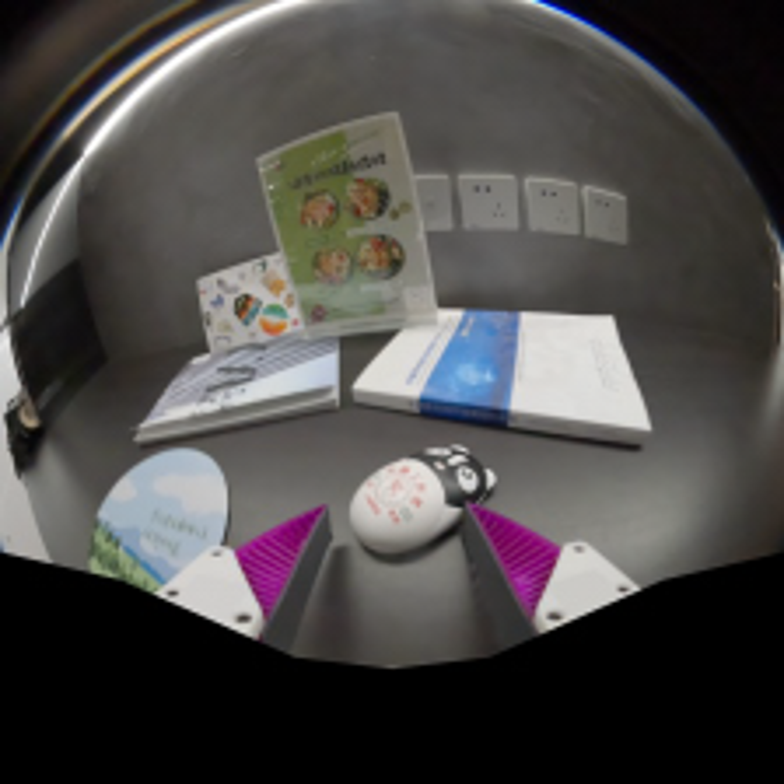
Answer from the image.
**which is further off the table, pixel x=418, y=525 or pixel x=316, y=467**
pixel x=418, y=525

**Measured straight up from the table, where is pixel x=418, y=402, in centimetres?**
about 1.6 cm

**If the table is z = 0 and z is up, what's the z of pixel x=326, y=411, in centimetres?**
about 0.0 cm

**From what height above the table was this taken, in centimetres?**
about 18.7 cm

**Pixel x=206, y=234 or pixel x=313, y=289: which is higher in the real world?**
pixel x=206, y=234

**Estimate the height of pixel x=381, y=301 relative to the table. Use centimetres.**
about 6.0 cm

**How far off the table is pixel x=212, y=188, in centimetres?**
about 32.6 cm

